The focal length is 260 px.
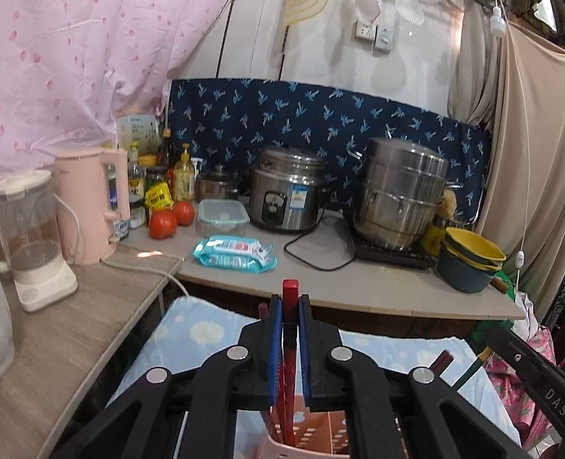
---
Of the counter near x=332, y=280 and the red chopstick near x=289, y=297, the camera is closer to the red chopstick.
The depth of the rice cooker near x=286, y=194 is 31.5 inches.
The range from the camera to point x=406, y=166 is 26.0 inches.
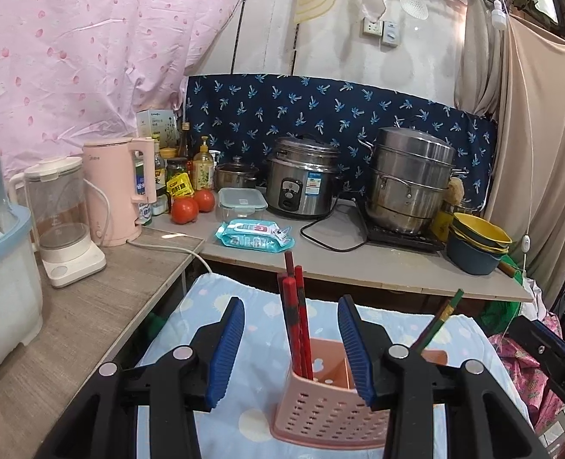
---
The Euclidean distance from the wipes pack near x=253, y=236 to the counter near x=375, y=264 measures 13.3 inches.
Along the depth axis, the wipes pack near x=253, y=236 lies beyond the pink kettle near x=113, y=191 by 6.8 inches.
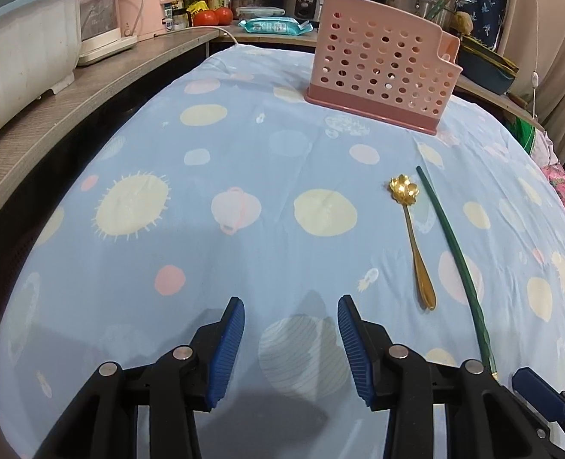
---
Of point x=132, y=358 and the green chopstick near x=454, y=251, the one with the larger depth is the green chopstick near x=454, y=251.
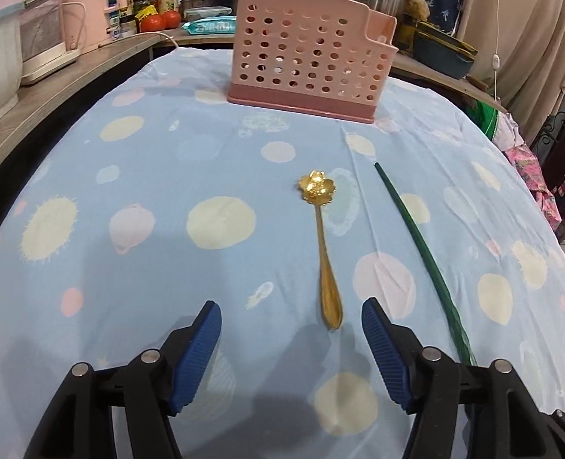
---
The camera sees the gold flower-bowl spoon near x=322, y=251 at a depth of 6.7 inches.
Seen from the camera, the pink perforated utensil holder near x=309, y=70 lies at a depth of 10.0 inches.
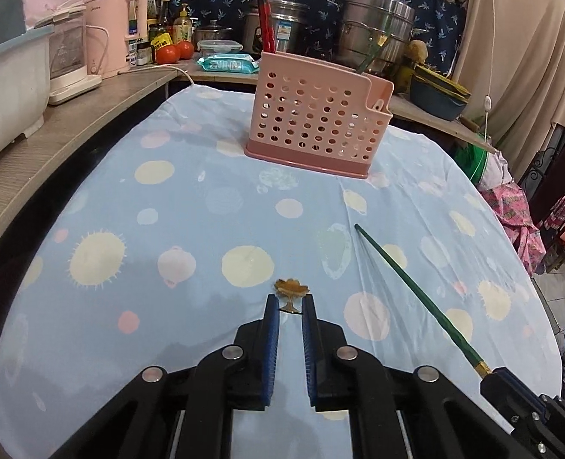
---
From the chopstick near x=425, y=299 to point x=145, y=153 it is 15.3 inches.
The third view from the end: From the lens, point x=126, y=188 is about 7.4 inches away.
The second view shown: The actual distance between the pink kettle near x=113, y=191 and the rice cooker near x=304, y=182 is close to 22.4 inches.
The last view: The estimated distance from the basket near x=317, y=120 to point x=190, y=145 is 7.1 inches.
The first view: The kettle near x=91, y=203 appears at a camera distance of 17.5 inches.
